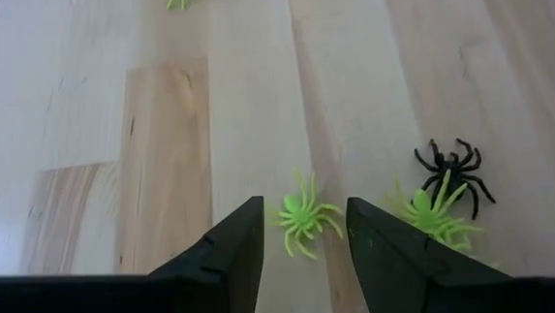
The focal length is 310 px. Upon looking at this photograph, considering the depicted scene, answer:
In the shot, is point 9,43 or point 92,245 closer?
point 92,245

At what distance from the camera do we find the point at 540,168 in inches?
4.67

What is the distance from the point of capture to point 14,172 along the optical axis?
0.149 metres

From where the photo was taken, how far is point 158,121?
147 mm

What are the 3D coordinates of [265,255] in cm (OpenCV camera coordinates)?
(-0.5, 3.8, 12.2)

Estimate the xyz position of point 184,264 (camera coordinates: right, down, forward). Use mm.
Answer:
(-18, 21, 61)

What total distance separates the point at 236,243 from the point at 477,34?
0.142m

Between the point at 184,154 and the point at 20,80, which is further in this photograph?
the point at 20,80

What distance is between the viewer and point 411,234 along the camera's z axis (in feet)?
0.252

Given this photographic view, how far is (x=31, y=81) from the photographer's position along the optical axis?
0.541ft

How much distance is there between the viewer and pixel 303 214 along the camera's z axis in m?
0.124

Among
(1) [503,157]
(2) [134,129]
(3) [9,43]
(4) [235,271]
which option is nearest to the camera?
(4) [235,271]

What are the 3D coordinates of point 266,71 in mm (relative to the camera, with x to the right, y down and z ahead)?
(-5, -40, 148)

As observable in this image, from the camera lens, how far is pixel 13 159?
0.151 meters

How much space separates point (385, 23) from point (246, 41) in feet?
0.219

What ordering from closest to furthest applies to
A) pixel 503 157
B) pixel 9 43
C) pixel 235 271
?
1. pixel 235 271
2. pixel 503 157
3. pixel 9 43

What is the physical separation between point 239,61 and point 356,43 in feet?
0.184

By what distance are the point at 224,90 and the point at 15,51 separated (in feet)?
0.418

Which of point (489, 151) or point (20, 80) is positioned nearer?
point (489, 151)

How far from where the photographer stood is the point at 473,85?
0.434 ft

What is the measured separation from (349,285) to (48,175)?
0.142 metres

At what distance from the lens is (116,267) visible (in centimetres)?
12.8

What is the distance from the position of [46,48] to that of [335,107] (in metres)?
0.161
